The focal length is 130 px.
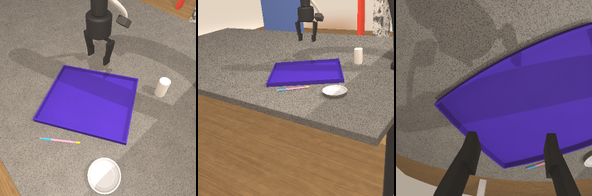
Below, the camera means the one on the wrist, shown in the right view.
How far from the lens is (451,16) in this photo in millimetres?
178

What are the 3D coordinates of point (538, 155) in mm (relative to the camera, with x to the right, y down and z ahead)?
(113, 152, 319)

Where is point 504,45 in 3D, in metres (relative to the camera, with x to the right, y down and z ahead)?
(0.012, -0.078, 0.190)

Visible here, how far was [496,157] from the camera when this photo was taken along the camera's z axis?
0.35 m

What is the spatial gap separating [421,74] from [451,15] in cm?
13.1

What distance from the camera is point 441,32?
19.5 cm

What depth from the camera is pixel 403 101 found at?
0.30 m

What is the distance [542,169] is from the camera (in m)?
0.37

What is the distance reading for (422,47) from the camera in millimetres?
215

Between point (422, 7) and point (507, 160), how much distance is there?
40.8 centimetres

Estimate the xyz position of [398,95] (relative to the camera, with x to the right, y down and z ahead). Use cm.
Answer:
(-25.7, -1.4, 29.8)

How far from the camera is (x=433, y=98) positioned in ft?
0.91

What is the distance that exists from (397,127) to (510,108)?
41.2 cm

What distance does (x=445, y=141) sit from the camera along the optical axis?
0.36m

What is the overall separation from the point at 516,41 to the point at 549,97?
0.11 meters

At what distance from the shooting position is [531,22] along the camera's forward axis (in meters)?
0.16
